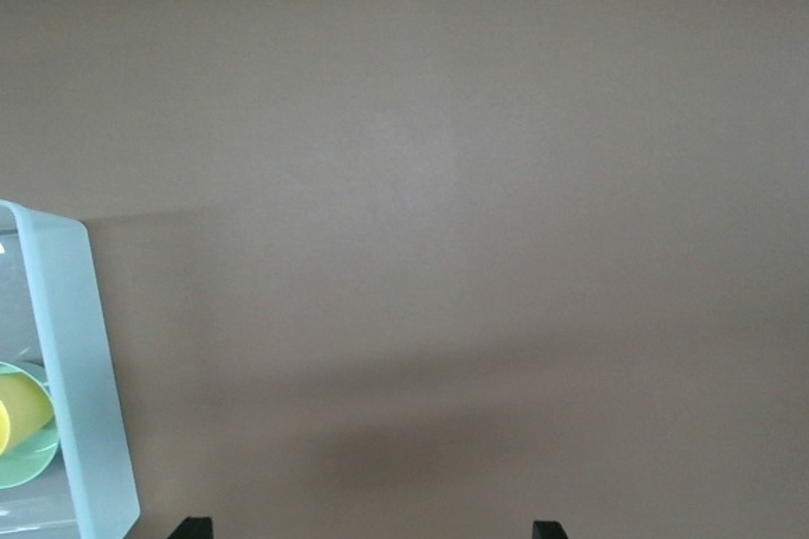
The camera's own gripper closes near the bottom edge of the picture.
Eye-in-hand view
fingertips to the cup located at x=4, y=408 along approach axis ... 282 mm
the cup located at x=4, y=408 left-right relation to gripper ... left
